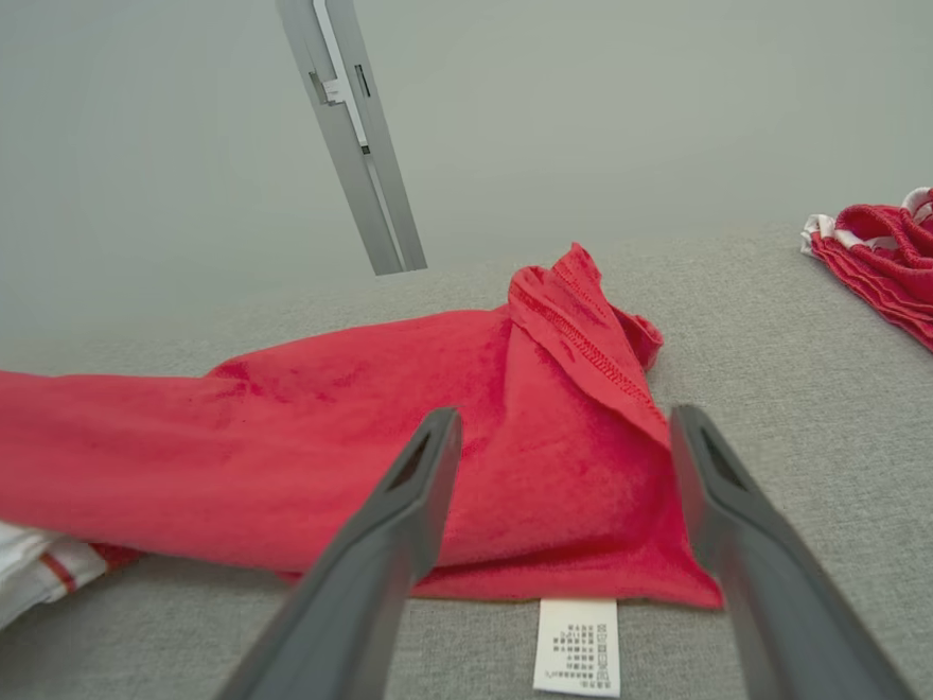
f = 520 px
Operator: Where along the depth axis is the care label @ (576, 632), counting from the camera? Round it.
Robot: About 17 cm.
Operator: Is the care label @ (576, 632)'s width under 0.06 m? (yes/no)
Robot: Yes.
